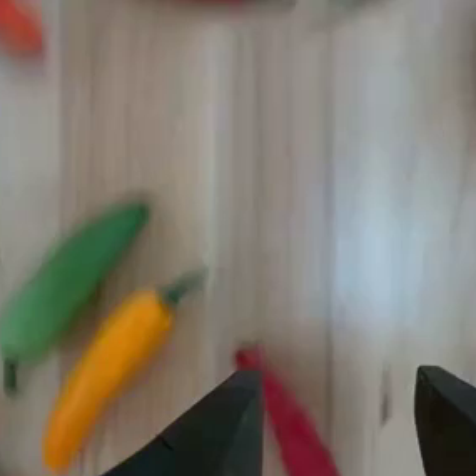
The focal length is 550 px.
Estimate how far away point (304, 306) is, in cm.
16.0
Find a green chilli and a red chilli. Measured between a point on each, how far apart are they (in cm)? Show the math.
Green chilli: at (39, 313), depth ≈ 14.3 cm
Red chilli: at (313, 475), depth ≈ 15.7 cm
Gap across the image ≈ 8.7 cm
Depth gap = 15.7 - 14.3 = 1.4 cm
Total distance = √(gap across the image² + depth gap²) = √(8.7² + 1.4²) = 8.8 cm
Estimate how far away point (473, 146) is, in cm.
16.4
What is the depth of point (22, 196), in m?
0.15
